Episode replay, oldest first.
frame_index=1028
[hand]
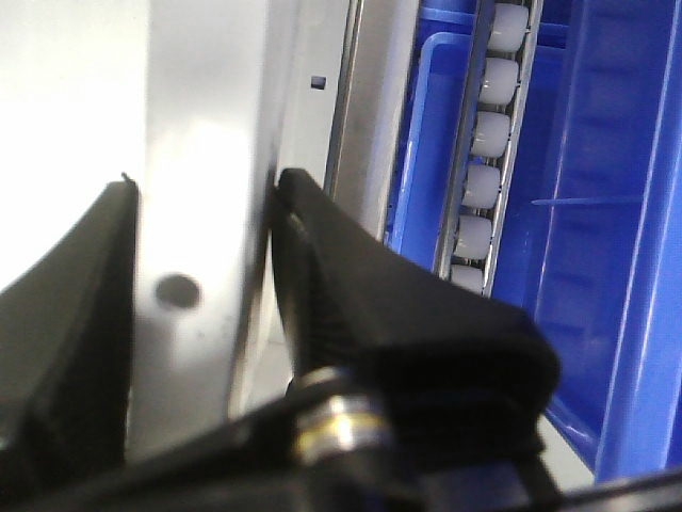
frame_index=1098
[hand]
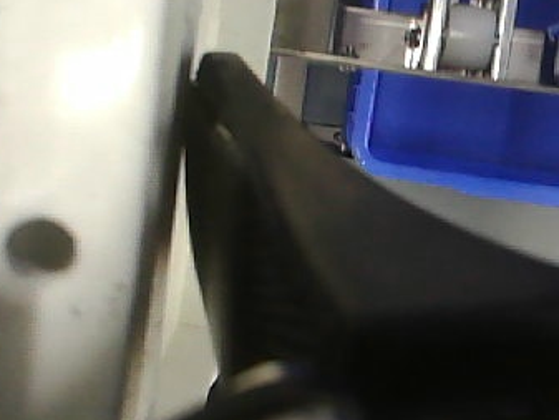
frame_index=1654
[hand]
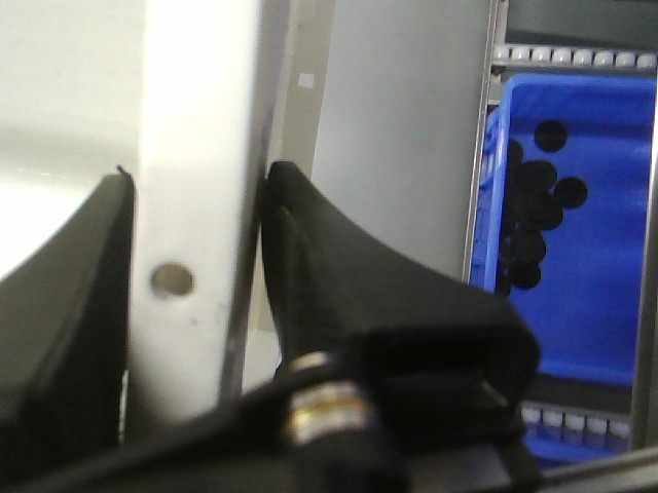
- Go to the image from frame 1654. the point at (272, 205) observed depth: 11 centimetres
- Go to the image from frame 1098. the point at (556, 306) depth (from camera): 6 centimetres
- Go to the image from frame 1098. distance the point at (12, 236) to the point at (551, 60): 30 centimetres
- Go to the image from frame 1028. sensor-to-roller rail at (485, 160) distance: 35 centimetres
